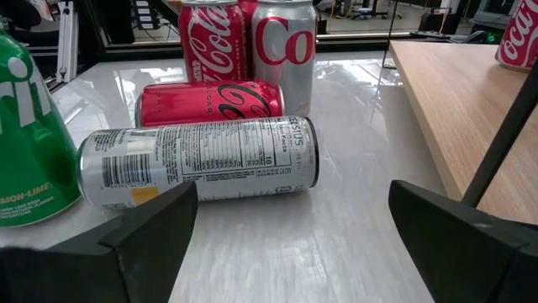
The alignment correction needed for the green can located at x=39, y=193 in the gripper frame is 15.9 cm to the left and 3.2 cm down.
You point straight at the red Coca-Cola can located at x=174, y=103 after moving 8.6 cm to the left and 1.4 cm up.
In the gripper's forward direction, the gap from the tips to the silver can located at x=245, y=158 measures 7.1 cm.
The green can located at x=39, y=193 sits 17.4 cm from the gripper's fingertips.
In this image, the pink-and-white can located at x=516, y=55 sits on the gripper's right.
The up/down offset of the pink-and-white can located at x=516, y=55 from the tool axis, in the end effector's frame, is 5.1 cm up.
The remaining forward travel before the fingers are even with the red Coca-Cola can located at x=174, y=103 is 12.6 cm.
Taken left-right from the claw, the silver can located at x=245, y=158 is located 2.4 cm to the left.
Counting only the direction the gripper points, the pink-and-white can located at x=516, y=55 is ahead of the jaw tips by 22.9 cm.
